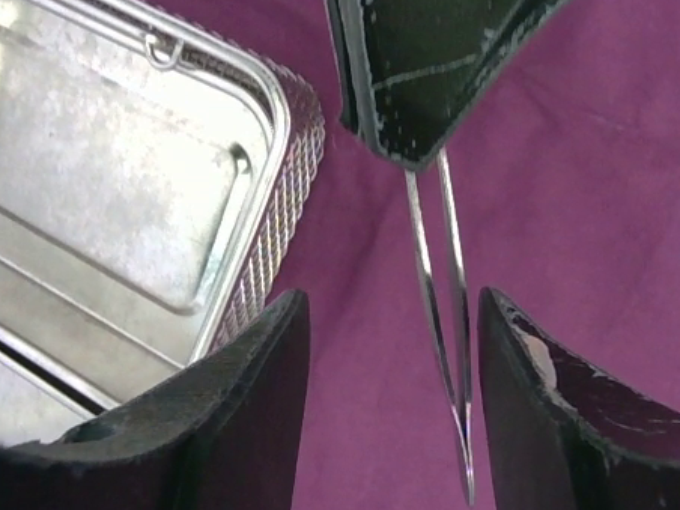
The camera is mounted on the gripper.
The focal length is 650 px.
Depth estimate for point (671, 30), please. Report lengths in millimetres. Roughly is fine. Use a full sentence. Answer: The distance between the lens and point (671, 30) is 237 mm.
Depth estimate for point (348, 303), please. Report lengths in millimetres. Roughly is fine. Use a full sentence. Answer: The distance between the lens and point (348, 303) is 308 mm.
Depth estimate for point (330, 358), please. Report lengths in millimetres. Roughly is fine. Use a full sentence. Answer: The distance between the lens and point (330, 358) is 316 mm.
